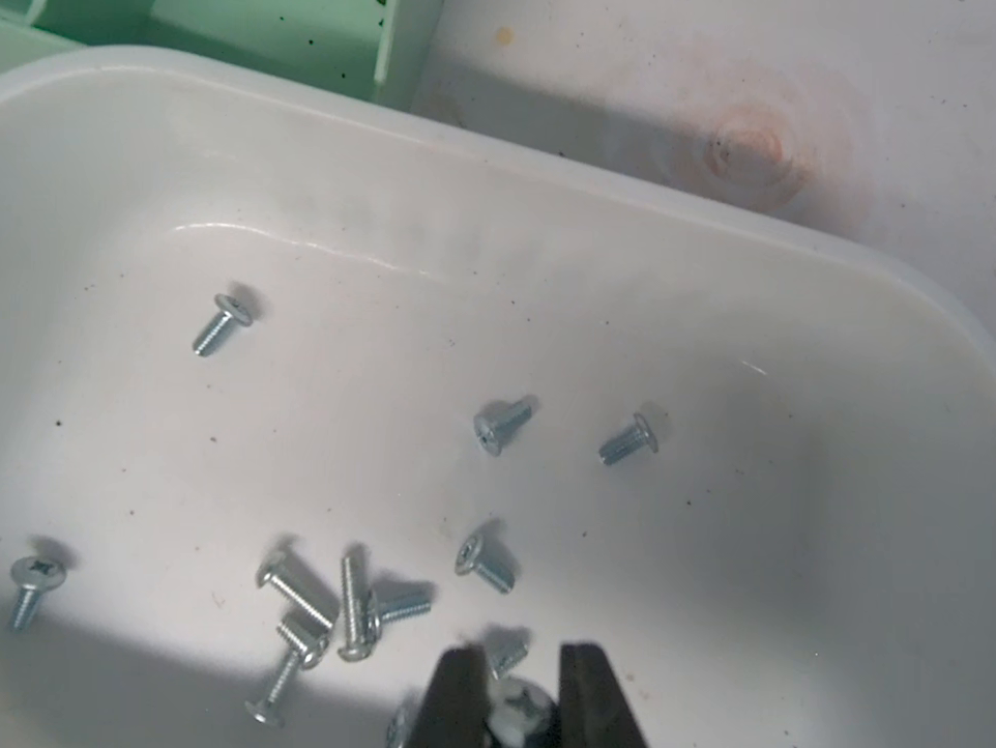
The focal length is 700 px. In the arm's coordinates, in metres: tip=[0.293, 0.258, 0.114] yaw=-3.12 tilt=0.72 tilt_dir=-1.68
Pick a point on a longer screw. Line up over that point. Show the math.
Longer screw: at (229, 315)
Where the gripper would land: (505, 671)
Gap right in the image ~ -0.069 m
Gap up in the image ~ 0.062 m
Image right, in the arm's axes = (cos(yaw), sin(yaw)) = (cos(-3.12), sin(-3.12)) = (-1.000, -0.022)
Image up, in the arm's axes = (-sin(yaw), cos(yaw)) = (0.022, -1.000)
Move = gap right * image right + gap up * image up = -0.069 * (-1.000, -0.022) + 0.062 * (0.022, -1.000) = (0.070, -0.060) m
Target = tip + move = (0.293, 0.258) + (0.070, -0.060) = (0.363, 0.198) m
Distance to move = sqrt(0.070**2 + (-0.060)**2) = 0.092 m
Already lined up (within 0.02 m)? 0.092 >= 0.02, so no
